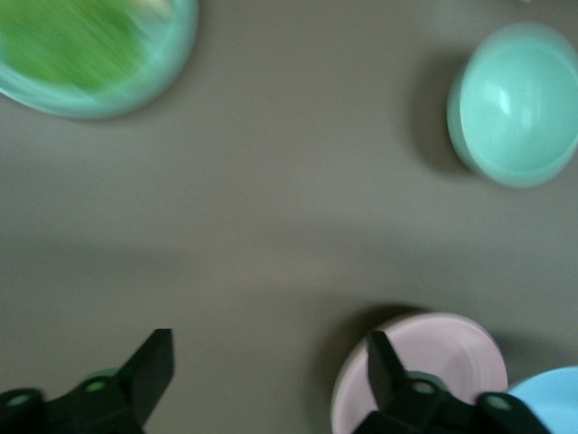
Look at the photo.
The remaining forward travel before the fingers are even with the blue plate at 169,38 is 15.4 centimeters.
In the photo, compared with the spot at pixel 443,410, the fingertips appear higher.
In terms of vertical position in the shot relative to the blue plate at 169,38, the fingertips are further down.
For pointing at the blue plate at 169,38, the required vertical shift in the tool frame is up.
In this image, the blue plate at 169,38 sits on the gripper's left.
